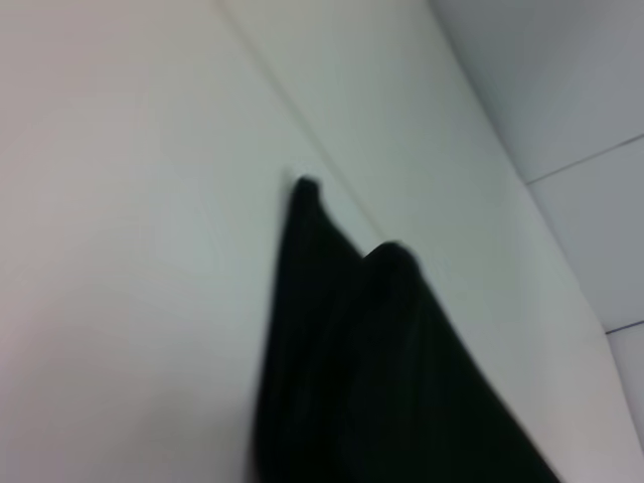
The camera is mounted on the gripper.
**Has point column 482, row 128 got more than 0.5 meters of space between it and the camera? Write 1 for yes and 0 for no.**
1

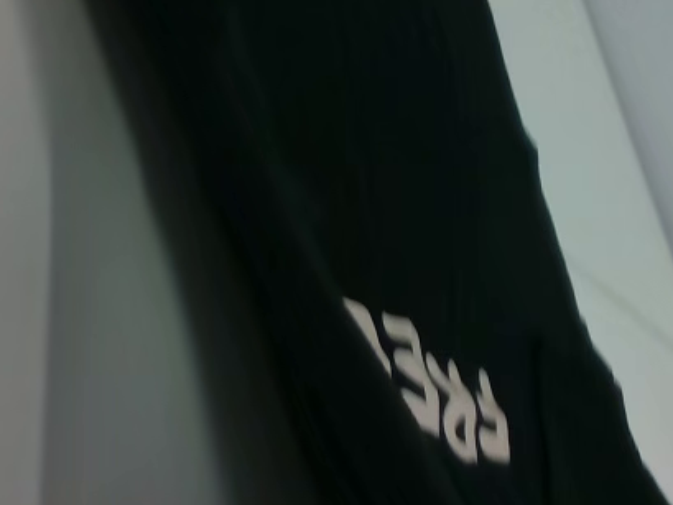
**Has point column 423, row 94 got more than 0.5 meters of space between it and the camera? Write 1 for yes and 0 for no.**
1

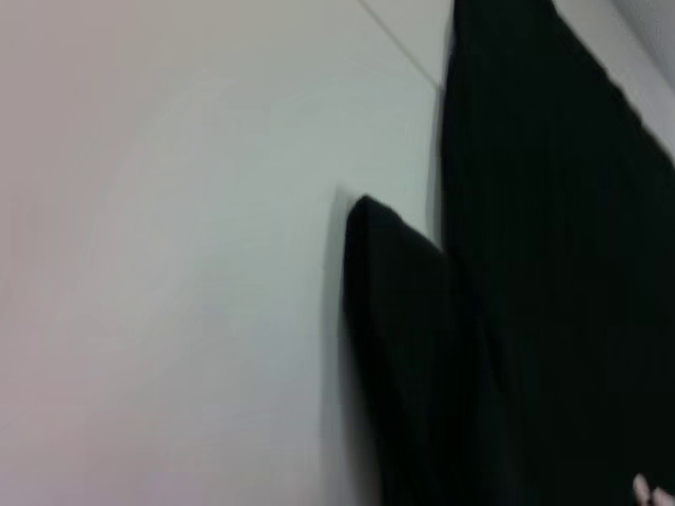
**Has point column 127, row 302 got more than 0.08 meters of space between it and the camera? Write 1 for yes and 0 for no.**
1

